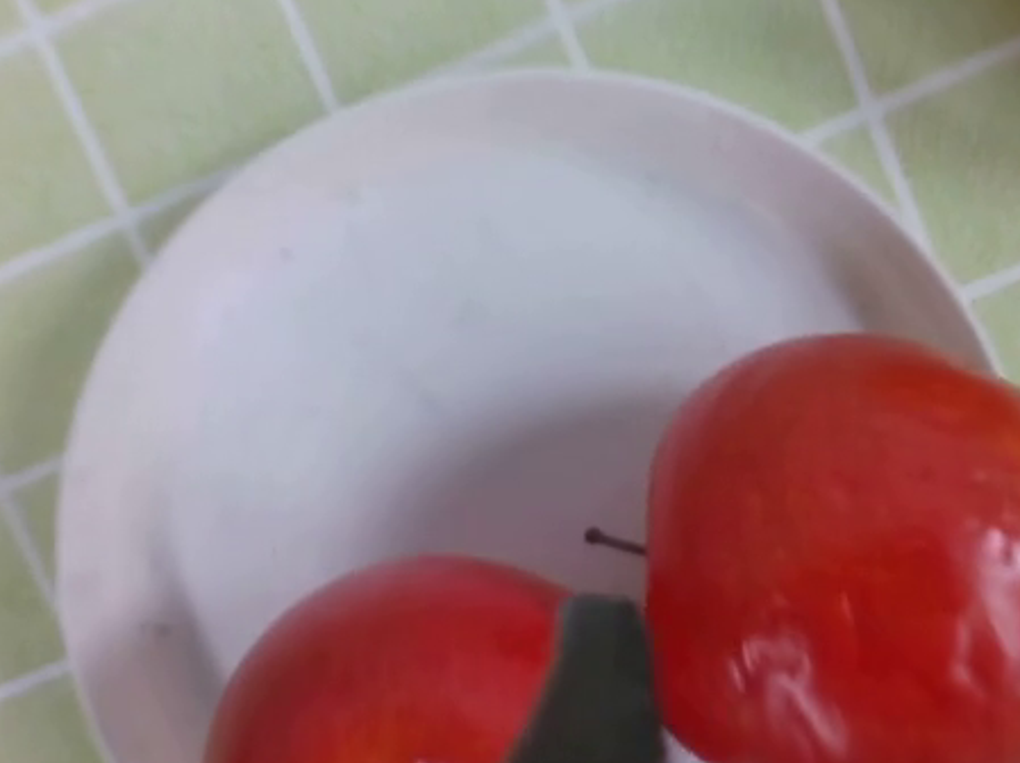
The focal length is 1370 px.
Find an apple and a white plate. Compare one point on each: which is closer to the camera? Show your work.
Apple: at (878, 523), depth ≈ 18.5 cm
White plate: at (428, 334), depth ≈ 27.5 cm
Compare the depths: 18.5 < 27.5
Closer: apple
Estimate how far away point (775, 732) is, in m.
0.188
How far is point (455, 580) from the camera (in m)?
0.224
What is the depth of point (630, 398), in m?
0.273
